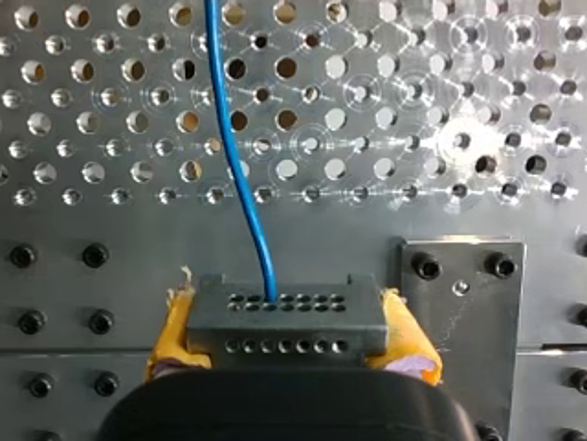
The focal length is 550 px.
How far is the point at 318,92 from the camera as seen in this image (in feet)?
0.73

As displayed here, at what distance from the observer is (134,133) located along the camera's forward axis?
0.23 metres

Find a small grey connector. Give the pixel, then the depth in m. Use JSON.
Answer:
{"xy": [285, 318], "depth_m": 0.111}

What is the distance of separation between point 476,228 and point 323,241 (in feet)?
0.21

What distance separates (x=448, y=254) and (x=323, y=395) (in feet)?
0.55

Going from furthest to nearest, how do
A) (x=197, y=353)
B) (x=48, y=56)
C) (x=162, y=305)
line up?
(x=162, y=305)
(x=48, y=56)
(x=197, y=353)

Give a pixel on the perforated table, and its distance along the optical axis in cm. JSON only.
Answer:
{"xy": [24, 111], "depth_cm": 22.2}

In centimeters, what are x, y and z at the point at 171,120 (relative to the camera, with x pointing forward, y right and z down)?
(22.4, -4.9, -4.0)

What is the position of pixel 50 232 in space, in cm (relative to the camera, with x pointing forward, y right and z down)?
(23.3, -10.3, 0.5)

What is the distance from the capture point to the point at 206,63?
0.22m

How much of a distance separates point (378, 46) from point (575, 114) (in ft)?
0.27

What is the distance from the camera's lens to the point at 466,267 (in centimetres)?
23.3

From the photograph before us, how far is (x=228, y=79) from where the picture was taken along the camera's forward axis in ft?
0.72

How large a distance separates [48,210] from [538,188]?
0.669 feet

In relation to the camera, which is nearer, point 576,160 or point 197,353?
point 197,353

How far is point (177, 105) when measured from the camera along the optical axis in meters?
0.22

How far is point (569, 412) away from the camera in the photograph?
0.25 m

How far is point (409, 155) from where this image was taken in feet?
0.75

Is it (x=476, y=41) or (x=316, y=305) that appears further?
(x=476, y=41)

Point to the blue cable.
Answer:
[230, 138]
